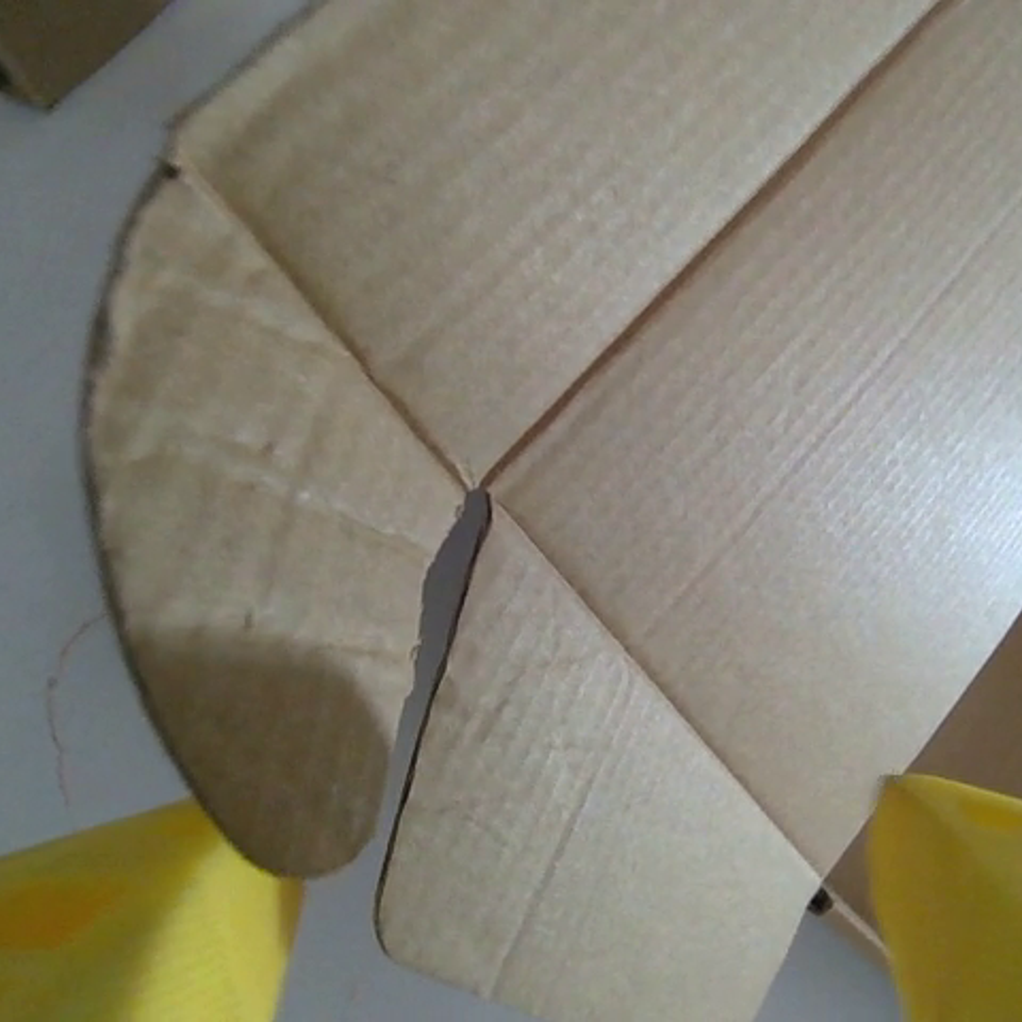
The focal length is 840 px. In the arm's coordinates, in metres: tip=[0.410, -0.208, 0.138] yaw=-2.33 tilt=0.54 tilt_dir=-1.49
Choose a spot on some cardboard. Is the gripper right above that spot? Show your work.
Cardboard: pixel (39, 47)
Going straight down, the gripper lands at: (402, 632)
Error right in the image ≈ -0.067 m
Error up in the image ≈ 0.116 m
Image right, in the arm's axes = (cos(yaw), sin(yaw)) = (cos(-2.33), sin(-2.33)) = (-0.688, -0.725)
Image up, in the arm's axes = (-sin(yaw), cos(yaw)) = (0.725, -0.688)
Move = error right · image right + error up · image up = -0.067 · (-0.688, -0.725) + 0.116 · (0.725, -0.688) = (0.130, -0.031) m
Target = tip + move = (0.410, -0.208) + (0.130, -0.031) = (0.540, -0.239) m
Length of the move = √(0.130² + (-0.031)²) = 0.134 m
Lined up (within 0.02 m)? 0.134 ≥ 0.02, so no
